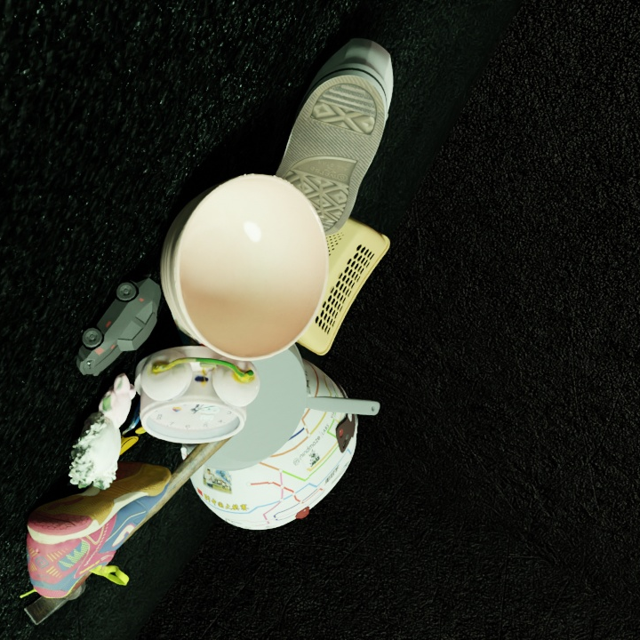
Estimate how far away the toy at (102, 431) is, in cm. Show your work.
Endpoints: (121, 373), (95, 488)
True size ≈ 10.8 cm
Apparent size = sqrt((121 - 95)^2 + (488 - 373)^2) = 118 px
Focal length ≈ 820 px
Distance = focal length * true size / apparent size = 820 * 10.8 / 118 = 75.1 cm
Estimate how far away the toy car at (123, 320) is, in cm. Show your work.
Endpoints: (155, 281), (85, 375)
True size ≈ 9.1 cm
Apparent size = sqrt((155 - 85)^2 + (375 - 281)^2) = 117 px
Distance = focal length * true size / apparent size = 820 * 9.1 / 117 = 63.8 cm
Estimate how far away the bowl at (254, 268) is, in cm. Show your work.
Endpoints: (245, 174), (245, 362)
True size ≈ 15.6 cm
Apparent size = 362 - 174 = 188 px
Distance = focal length * true size / apparent size = 820 * 15.6 / 188 = 68.0 cm
